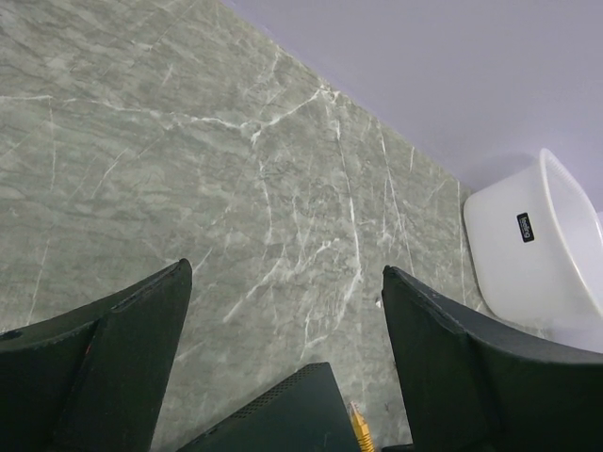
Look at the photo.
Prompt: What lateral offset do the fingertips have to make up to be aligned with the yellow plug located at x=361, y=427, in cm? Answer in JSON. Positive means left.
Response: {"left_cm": -5.8}

